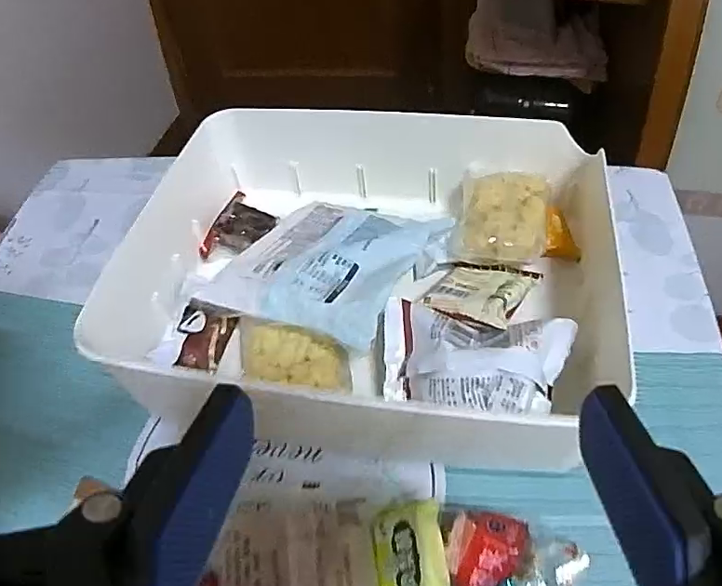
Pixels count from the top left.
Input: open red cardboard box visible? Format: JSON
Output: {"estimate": false}
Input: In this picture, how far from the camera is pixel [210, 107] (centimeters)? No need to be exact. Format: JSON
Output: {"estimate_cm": 171}
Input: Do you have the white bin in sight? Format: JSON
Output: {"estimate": true}
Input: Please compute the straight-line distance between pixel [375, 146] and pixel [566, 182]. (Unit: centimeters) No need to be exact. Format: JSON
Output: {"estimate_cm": 15}
